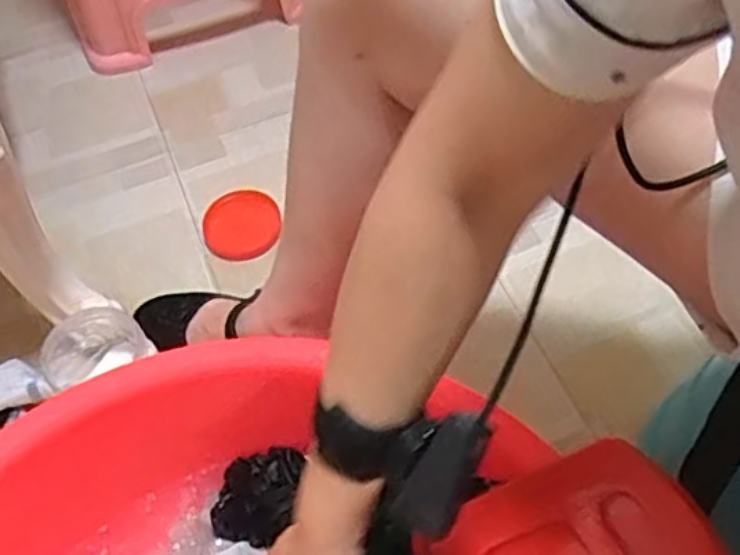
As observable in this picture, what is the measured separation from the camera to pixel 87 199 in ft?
3.289

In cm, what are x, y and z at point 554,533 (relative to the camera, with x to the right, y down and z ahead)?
(12.5, 17.4, 52.7)

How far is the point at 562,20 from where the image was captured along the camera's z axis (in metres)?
0.282

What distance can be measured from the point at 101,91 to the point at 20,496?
68.0cm

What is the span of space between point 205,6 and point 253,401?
71.6 cm

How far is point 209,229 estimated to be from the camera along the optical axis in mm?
960

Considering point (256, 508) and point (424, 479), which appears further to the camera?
point (256, 508)

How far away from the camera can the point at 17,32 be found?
123.9 cm

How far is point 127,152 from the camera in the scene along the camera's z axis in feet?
3.449

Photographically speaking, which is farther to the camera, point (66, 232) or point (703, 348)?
point (66, 232)

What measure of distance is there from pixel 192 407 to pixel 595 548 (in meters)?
0.345

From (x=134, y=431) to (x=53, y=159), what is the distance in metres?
0.527

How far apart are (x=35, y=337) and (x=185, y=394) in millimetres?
339

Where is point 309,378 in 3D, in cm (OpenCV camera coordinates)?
(-5.0, 8.5, 65.2)

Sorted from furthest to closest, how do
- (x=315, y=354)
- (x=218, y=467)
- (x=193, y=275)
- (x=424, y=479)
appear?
(x=193, y=275)
(x=218, y=467)
(x=315, y=354)
(x=424, y=479)

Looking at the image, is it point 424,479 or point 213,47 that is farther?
point 213,47

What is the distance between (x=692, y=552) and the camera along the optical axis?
49.9 centimetres

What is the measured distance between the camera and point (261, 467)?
0.701 meters

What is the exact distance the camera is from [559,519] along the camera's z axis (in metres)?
0.530

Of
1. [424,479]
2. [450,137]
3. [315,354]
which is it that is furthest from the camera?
[315,354]

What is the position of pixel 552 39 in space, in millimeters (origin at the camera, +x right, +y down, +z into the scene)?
(68, -88, 288)

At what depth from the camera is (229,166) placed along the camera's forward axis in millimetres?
1025

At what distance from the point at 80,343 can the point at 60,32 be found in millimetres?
715
